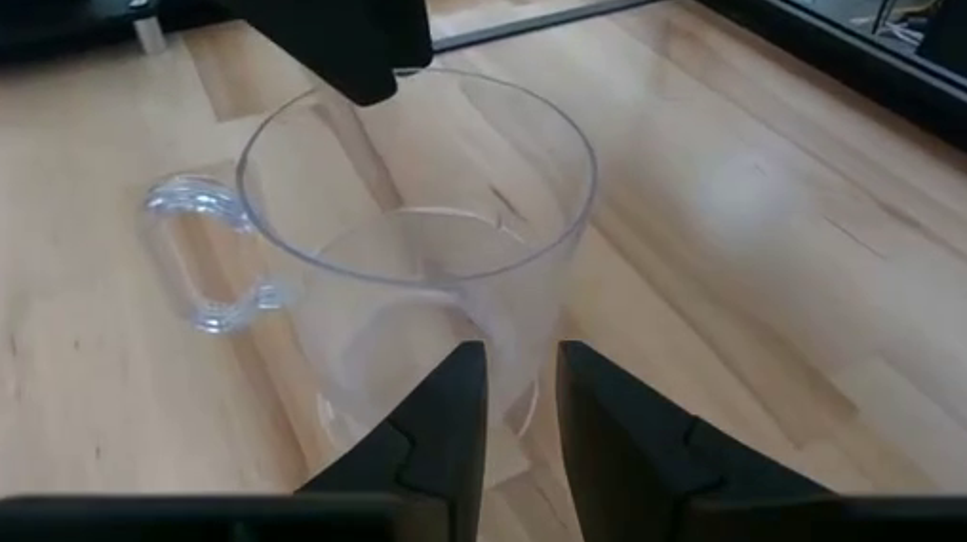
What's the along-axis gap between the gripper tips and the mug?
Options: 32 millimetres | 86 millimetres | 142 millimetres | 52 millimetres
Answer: 142 millimetres
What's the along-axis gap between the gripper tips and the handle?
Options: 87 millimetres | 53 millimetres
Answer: 87 millimetres
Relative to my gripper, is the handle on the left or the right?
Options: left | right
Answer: left
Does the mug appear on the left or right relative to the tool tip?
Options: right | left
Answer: left
